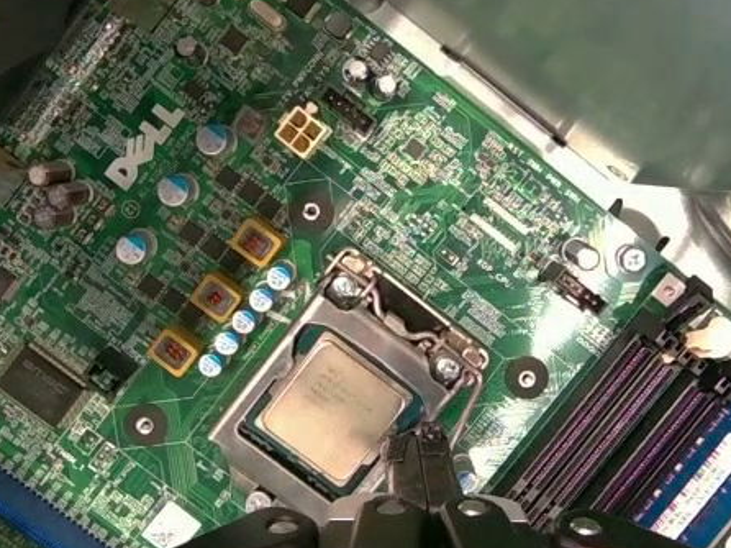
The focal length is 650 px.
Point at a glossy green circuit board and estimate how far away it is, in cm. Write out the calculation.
Position in the image: (440, 197)
Edges: (80, 523), (430, 72)
Span in the image = sqrt((430 - 80)**2 + (523 - 72)**2) = 571 px
Actual span ~ 15.8 cm
Depth = focal length * actual span / span in the image = 650 * 15.8 / 571 = 18.0 cm
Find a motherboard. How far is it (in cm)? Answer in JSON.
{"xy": [272, 251], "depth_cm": 16.9}
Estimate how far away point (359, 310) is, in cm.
17.4
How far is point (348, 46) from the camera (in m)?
0.17
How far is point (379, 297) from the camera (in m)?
0.17
